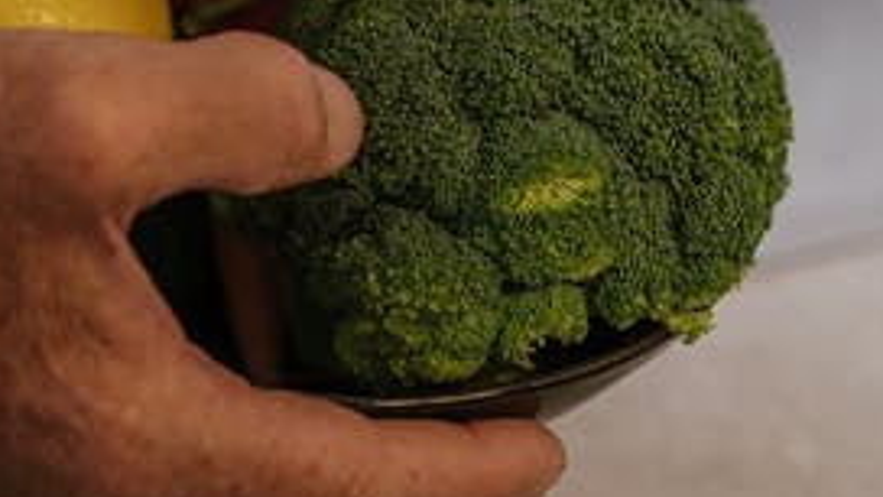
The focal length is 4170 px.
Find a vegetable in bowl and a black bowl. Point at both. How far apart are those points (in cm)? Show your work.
Vegetable in bowl: pixel (524, 147), depth ≈ 84.8 cm
Black bowl: pixel (504, 388), depth ≈ 85.5 cm
Gap in the image plane ≈ 5.0 cm
Depth gap = 85.5 − 84.8 = 0.7 cm
Distance = √(gap in the image plane² + depth gap²) = √(5.0² + 0.7²) = 5.0 cm
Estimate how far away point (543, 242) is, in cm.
84.3
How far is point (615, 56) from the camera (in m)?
0.860
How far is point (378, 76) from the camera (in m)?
0.860
